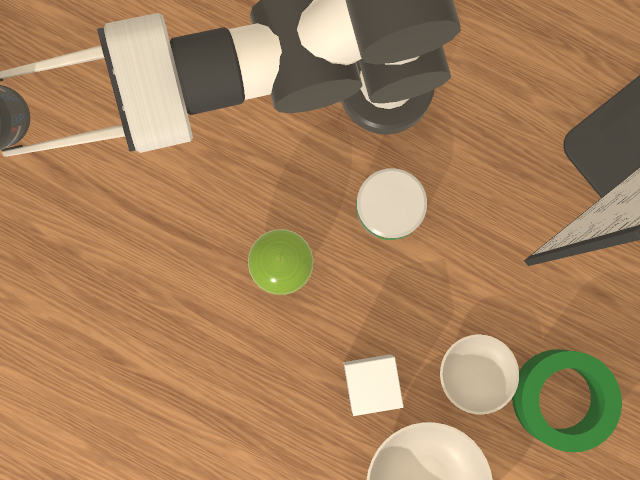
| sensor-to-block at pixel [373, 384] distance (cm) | 89.8 |
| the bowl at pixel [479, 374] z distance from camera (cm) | 95.3 |
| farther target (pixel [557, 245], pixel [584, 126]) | pixel [584, 126] |
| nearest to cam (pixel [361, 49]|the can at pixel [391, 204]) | pixel [361, 49] |
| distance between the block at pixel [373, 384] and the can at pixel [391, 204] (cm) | 21.4 |
